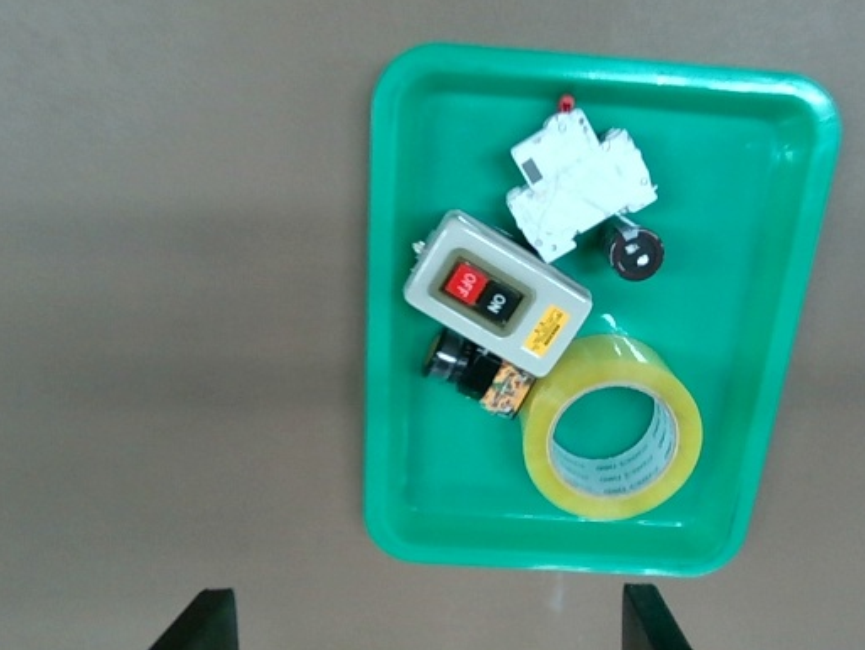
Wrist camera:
Input: State whether the green tray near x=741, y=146 appears left or right of the gripper.
Output: To reach the green tray, the hand has to go right.
Input: Does the tape near x=621, y=487 sit on the left-hand side of the gripper in this picture? Answer yes or no.
Output: No.
Input: Ignoring left-right and up-down, how far ahead of the fingers along the gripper's axis is the green tray, in millimeters?
Output: Looking down the gripper's axis, the fingertips are behind the green tray by 239 millimeters.
